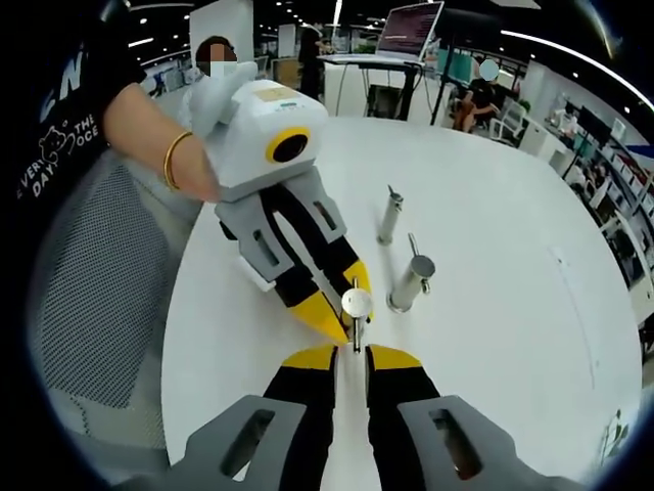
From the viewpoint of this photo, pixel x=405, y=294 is 17 centimetres away.
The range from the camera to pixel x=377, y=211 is 27 centimetres.
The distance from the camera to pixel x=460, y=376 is 15 centimetres.
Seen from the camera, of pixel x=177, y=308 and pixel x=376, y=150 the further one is pixel x=376, y=150.
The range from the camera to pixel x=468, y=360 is 16 centimetres.
